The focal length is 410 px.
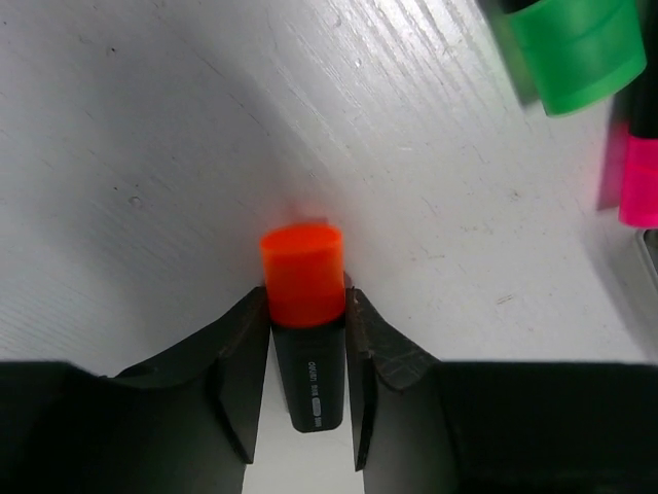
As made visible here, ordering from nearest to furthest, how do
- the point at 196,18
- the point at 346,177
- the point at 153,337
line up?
the point at 196,18 → the point at 346,177 → the point at 153,337

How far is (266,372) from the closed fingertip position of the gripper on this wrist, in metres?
0.046

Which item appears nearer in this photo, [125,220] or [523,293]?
[125,220]

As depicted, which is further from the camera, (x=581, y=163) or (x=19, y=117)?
(x=581, y=163)

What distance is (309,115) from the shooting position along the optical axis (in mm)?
114

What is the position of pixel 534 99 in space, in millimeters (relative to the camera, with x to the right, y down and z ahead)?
(63, -45, 119)

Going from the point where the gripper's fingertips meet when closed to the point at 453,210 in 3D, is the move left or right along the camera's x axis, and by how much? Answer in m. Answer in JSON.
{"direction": "right", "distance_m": 0.050}

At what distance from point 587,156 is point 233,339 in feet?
0.411

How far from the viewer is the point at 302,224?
0.134 metres

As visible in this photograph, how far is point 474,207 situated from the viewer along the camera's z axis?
5.42 inches

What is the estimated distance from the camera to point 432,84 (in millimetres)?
113

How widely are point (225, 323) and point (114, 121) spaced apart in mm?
63

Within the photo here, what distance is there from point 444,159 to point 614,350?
0.143m

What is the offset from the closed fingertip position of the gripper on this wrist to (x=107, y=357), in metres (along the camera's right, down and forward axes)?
(-0.079, 0.025, 0.009)

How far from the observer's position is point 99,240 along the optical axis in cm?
12.9

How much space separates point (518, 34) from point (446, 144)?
0.034 meters

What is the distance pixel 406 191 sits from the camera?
13.1 centimetres

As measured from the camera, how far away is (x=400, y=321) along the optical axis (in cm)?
16.4

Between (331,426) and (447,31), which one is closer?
(447,31)

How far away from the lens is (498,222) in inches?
5.59

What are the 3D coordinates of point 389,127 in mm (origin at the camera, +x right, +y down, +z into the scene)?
(20, -36, 119)

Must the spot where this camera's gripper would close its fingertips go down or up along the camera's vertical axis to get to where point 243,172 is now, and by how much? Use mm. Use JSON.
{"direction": "up", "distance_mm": 40}

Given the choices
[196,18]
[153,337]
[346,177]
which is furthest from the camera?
[153,337]

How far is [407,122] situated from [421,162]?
0.014 meters

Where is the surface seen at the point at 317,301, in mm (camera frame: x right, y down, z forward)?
(-1, 16, 129)

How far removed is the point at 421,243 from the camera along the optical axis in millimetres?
143
